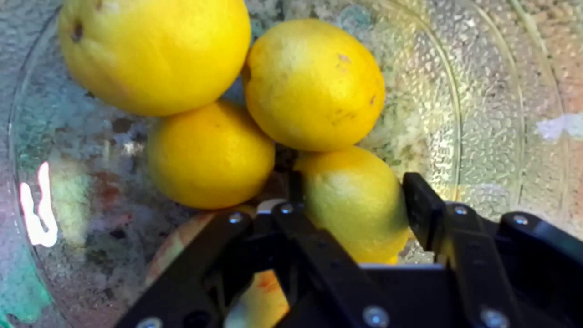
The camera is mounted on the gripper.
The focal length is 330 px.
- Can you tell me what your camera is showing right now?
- My dark gripper is reaching in among several round yellow fruits and a partly hidden red-and-yellow one, on a clear, textured glass-like dish.
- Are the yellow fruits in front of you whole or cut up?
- The yellow fruits look whole.
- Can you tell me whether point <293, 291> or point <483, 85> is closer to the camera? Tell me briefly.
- Point <293, 291> and point <483, 85> differ in depth, and the closer of them is point <293, 291>.
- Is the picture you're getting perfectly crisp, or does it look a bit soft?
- It looks a bit soft, without crisp fine detail.
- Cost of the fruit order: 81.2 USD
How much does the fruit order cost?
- The fruit order costs 81.2 USD.
